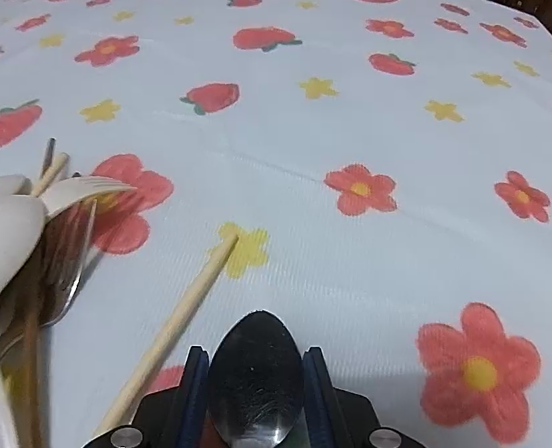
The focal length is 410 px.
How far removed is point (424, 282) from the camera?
15.9 centimetres

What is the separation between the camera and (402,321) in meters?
0.148

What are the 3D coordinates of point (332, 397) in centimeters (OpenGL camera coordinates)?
(1.4, -4.2, -9.3)

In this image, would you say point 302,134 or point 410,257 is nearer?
point 410,257

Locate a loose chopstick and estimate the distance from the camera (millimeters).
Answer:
(184, 318), 146 millimeters

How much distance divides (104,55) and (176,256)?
218 millimetres

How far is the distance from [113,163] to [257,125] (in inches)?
3.16

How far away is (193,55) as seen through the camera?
0.927 ft

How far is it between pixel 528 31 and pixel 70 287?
53.5 cm

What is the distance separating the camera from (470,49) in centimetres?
32.0

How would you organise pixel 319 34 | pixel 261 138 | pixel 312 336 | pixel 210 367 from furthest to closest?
pixel 319 34 → pixel 261 138 → pixel 312 336 → pixel 210 367

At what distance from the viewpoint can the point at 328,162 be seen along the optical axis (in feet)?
0.670

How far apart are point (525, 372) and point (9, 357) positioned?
203 mm

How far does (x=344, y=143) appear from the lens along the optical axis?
0.216 metres

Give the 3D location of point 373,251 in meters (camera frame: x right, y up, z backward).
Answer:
(0.041, -0.011, -0.169)

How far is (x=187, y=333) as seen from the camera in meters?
0.142

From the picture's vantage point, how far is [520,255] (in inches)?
6.69
